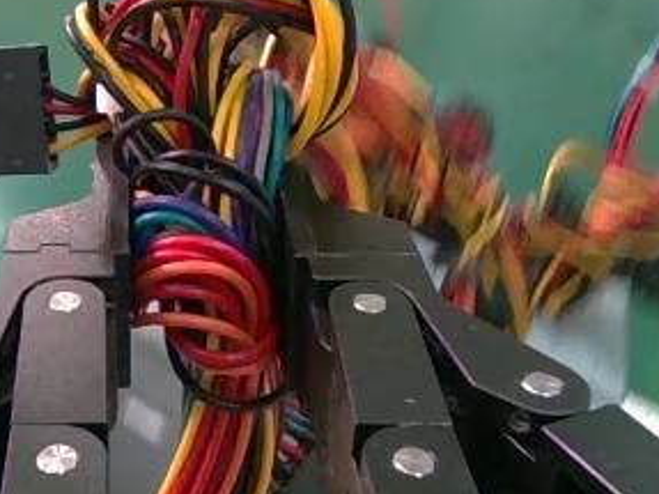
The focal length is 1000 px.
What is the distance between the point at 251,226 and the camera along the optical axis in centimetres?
13.5

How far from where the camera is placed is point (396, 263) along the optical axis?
12.3 cm

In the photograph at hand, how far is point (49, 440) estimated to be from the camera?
0.087 metres

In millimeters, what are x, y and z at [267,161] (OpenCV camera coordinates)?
(-9, -11, 135)

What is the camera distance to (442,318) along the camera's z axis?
4.52 inches

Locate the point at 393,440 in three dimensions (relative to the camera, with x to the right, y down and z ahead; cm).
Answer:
(0.5, 1.7, 9.2)

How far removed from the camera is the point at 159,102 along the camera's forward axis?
13.7cm

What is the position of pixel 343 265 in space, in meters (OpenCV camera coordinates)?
(0.001, 0.002, 0.121)

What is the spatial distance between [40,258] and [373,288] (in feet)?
0.128

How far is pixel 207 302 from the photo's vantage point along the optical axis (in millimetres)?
132

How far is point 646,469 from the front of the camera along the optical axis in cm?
9.3

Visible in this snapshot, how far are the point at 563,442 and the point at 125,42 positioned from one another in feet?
0.257

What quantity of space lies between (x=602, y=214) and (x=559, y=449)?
0.369m

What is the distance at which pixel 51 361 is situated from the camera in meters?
0.097

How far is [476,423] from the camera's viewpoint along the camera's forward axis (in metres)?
0.105
